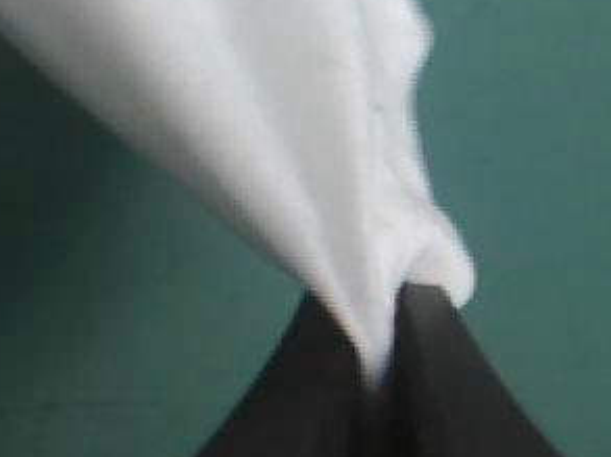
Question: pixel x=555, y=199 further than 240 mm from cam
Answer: Yes.

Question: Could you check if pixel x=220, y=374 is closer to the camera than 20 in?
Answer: Yes.

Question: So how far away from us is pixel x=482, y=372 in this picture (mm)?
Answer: 97 mm.

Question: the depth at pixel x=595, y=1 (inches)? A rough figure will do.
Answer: 12 in.

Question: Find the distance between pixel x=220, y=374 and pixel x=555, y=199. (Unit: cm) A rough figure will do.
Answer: 11 cm.

